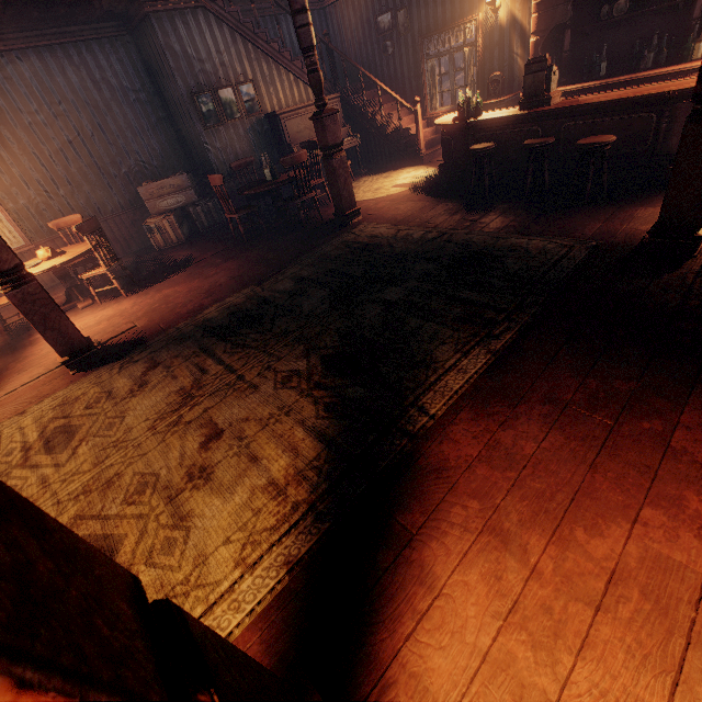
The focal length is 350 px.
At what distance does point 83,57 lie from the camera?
6.87 metres

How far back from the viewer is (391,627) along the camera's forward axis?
1.49 metres

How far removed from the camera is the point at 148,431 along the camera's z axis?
285 cm

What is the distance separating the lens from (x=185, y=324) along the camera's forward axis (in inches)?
171

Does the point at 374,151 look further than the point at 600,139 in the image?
Yes

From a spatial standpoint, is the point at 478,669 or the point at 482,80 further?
the point at 482,80

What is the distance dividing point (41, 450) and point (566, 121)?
7.30m

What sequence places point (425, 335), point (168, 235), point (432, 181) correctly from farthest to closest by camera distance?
point (168, 235)
point (432, 181)
point (425, 335)

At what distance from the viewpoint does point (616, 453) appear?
6.11 feet

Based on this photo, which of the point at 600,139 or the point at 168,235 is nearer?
the point at 600,139

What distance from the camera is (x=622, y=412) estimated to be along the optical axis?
204cm

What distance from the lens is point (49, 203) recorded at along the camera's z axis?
282 inches

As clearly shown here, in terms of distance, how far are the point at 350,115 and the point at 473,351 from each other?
9.30m

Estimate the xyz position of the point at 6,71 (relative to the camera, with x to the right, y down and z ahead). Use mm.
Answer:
(-6162, -4986, 6270)

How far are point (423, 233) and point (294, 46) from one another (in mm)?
8403

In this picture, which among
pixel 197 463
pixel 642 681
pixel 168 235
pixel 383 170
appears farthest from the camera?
pixel 383 170

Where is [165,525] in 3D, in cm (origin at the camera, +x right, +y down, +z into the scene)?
(-112, 106, 212)

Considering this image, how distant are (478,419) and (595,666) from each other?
1.20 metres

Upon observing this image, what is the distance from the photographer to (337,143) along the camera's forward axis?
216 inches

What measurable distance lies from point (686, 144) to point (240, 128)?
8103 mm

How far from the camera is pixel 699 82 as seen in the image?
2539 millimetres

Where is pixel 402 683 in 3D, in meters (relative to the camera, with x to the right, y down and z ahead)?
(0.20, 1.28, 1.35)

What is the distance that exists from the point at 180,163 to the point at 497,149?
283 inches
